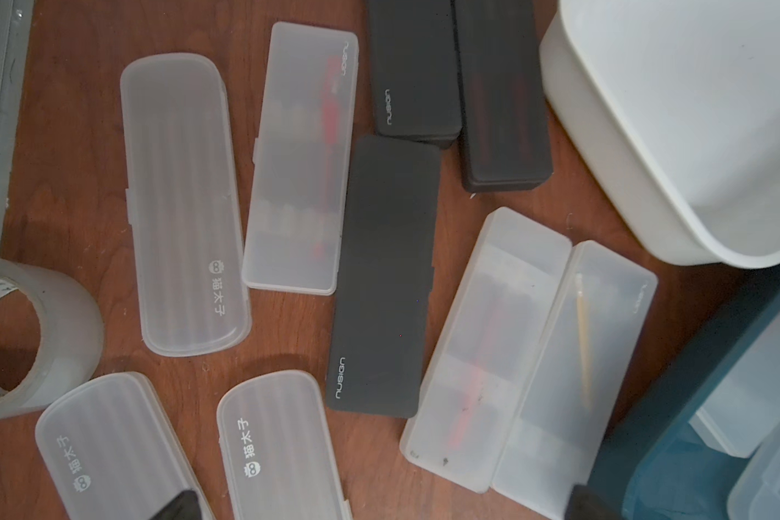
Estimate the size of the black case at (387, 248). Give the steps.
Actual span ~ 19.5 cm
Endpoints: (370, 413), (399, 140)
Span in pixels = sqrt((399 - 370)**2 + (413 - 140)**2) = 275 px
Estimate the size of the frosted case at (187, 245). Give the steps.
Actual span ~ 21.9 cm
Endpoints: (166, 54), (199, 354)
Span in pixels = sqrt((199 - 166)**2 + (354 - 54)**2) = 302 px
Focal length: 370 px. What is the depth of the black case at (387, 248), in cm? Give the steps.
Depth = focal length * actual span / span in pixels = 370 * 19.5 / 275 = 26.2 cm
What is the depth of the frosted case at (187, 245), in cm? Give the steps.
Depth = focal length * actual span / span in pixels = 370 * 21.9 / 302 = 26.8 cm
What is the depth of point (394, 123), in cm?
28.8
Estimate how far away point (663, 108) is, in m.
0.333
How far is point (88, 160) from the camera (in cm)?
28.8
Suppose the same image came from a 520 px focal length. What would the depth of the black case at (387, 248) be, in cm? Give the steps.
Depth = focal length * actual span / span in pixels = 520 * 19.5 / 275 = 36.9 cm
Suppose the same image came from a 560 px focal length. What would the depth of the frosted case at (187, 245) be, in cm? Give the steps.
Depth = focal length * actual span / span in pixels = 560 * 21.9 / 302 = 40.6 cm
